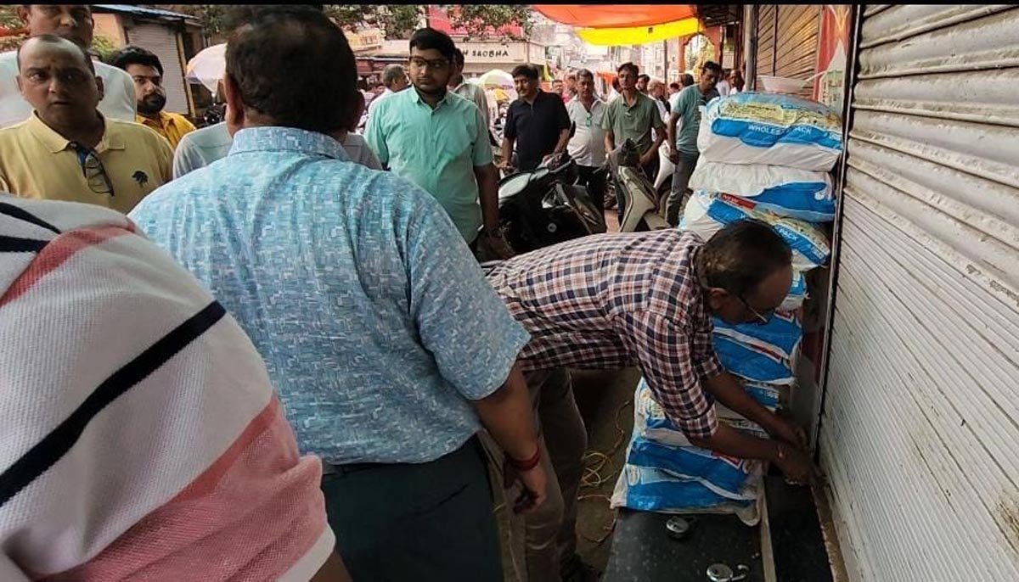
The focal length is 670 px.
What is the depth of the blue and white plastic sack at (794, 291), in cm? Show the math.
Opposite edges: (803, 272), (786, 311)
Physical span ≈ 13.4 cm
Apparent span = sqrt((803 - 786)^2 + (311 - 272)^2) = 43 px
Depth = focal length * physical span / apparent span = 670 * 13.4 / 43 = 208.8 cm
